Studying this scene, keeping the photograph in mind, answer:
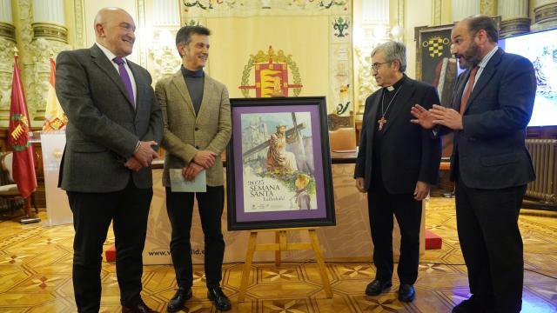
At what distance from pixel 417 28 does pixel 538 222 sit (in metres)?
3.41

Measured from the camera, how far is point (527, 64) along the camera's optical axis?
170 cm

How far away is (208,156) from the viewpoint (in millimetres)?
2053

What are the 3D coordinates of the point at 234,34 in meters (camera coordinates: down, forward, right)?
(-1.45, 4.29, -0.52)

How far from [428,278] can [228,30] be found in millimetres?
3340

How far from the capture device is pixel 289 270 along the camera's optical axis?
289cm

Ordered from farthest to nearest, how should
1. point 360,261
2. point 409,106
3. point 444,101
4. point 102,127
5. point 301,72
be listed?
point 444,101
point 301,72
point 360,261
point 409,106
point 102,127

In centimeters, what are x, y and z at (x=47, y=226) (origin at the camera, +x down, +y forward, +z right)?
(90, 464, -296)

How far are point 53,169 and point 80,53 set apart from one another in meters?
3.47

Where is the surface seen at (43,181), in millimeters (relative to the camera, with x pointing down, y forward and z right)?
(394, 5754, -3738)

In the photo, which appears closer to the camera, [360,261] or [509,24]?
[360,261]

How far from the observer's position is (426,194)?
6.89ft

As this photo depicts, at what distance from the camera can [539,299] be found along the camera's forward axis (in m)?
2.29

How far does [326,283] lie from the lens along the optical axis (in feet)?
7.72

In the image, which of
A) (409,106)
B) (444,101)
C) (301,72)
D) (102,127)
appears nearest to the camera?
(102,127)

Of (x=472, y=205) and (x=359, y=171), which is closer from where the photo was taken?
(x=472, y=205)

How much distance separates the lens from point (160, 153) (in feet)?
13.0

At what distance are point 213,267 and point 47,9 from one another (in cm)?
557

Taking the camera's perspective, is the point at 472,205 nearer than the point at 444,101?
Yes

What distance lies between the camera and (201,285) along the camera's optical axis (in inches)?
104

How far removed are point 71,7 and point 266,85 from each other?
4.16 m

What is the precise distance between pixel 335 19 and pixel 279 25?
2.16 feet

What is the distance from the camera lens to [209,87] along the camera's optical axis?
2.18 metres
